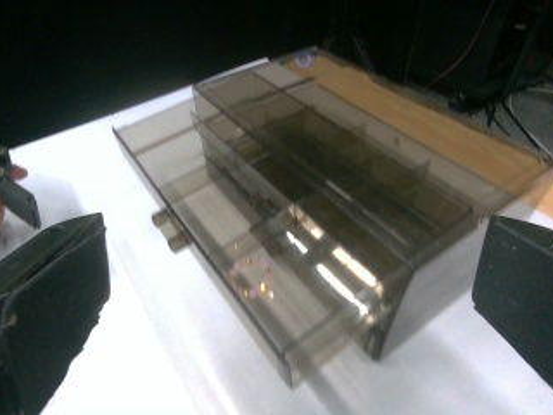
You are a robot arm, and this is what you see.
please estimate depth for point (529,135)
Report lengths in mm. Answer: About 1507 millimeters.
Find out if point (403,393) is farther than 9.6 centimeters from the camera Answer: Yes
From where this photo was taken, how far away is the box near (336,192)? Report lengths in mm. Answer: Looks like 220 millimeters.
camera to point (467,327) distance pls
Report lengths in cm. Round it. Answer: Estimated at 27 centimeters.
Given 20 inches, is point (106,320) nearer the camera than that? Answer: Yes
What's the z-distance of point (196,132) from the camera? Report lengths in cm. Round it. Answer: 33 centimeters.
